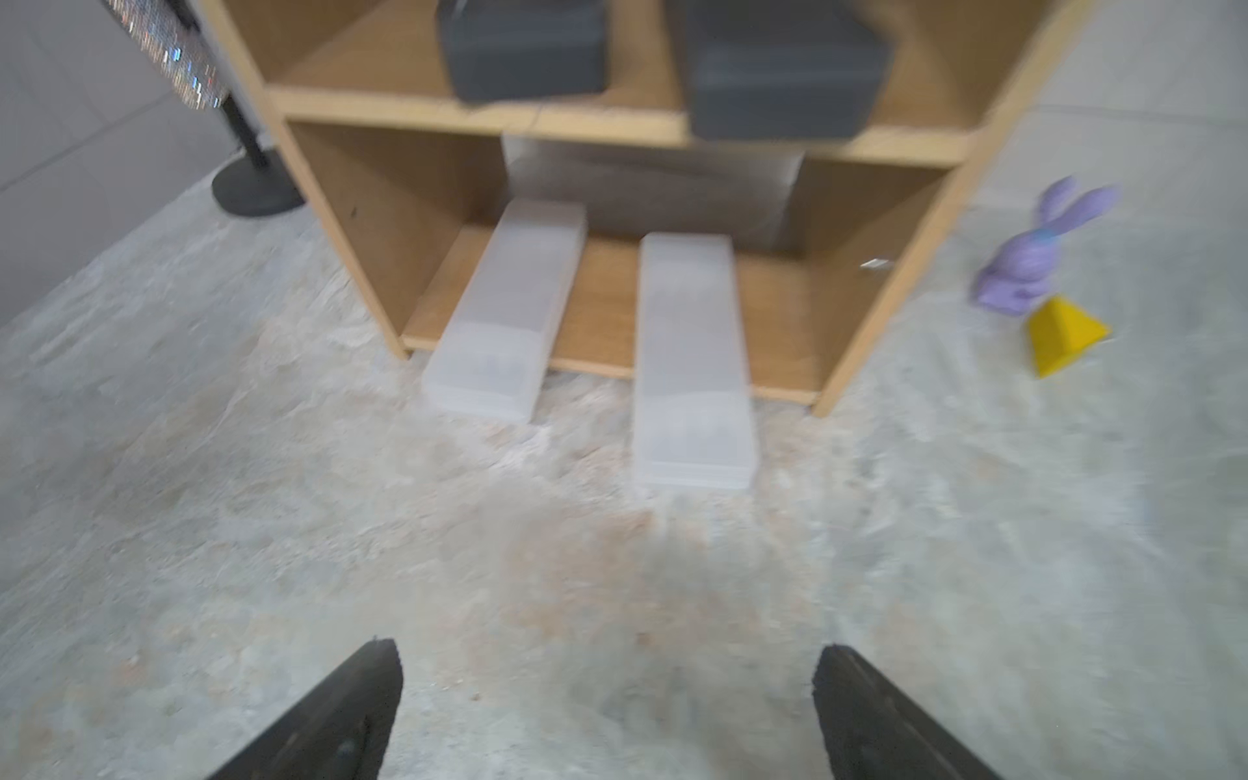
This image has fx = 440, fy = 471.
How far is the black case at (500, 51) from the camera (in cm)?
16.6
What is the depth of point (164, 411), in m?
0.33
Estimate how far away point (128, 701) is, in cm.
22.5
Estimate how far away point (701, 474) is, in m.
0.24
